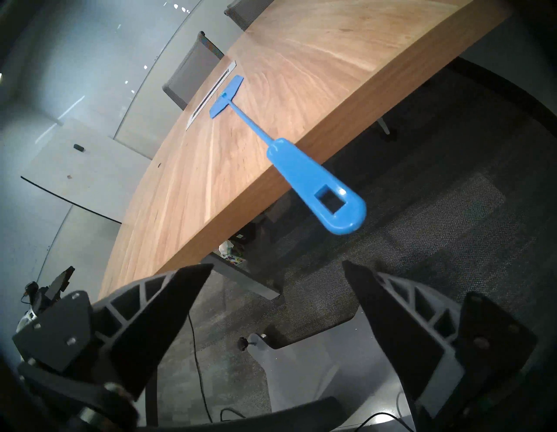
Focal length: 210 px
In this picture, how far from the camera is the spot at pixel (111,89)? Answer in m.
about 2.247 m
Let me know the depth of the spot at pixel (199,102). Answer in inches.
about 28.8 in
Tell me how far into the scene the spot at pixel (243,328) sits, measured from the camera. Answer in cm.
about 117.2 cm
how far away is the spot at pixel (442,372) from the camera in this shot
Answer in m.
about 0.044 m
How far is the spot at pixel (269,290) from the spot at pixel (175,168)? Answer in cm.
about 78.4 cm
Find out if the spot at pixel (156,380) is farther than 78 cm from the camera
yes
